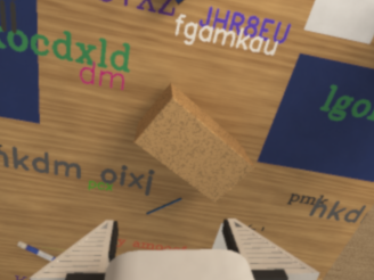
Input: Which way must you shift to be aligned with the pen at <35, 251>: left or right?
(1) right
(2) left
Output: (2) left
Input: Does the TCP fall short of the pen at <35, 251> after 4.6 in along its heading?
(1) No
(2) Yes
Output: (2) Yes
Input: Check the distance from my fingertips to the driver bit at <164, 206>.
(1) 7 in
(2) 4 in
(3) 1 in
(4) 2 in
Output: (1) 7 in
